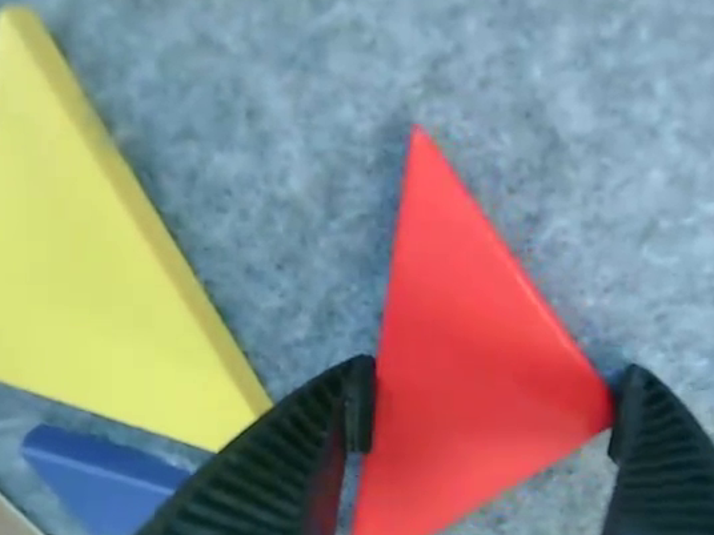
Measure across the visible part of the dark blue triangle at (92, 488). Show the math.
Physical size ≈ 1.9 cm
Edge pixels: (80, 519), (112, 443)
Size in the image = √((112 − 80)² + (519 − 443)²) = 82 px
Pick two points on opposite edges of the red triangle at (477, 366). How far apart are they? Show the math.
Physical size ≈ 4.2 cm
Edge pixels: (378, 352), (604, 385)
Size in the image = √((604 − 378)² + (385 − 352)²) = 228 px
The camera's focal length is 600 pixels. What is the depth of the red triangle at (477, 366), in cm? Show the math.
Depth = focal length × physical size / size in the image = 600 × 4.2 / 228 = 11.1 cm
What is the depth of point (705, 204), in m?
0.108
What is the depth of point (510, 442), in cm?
11.4
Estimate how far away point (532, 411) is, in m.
0.112
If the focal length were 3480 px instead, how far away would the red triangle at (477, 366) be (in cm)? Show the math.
Depth = focal length × physical size / size in the image = 3480 × 4.2 / 228 = 64.1 cm
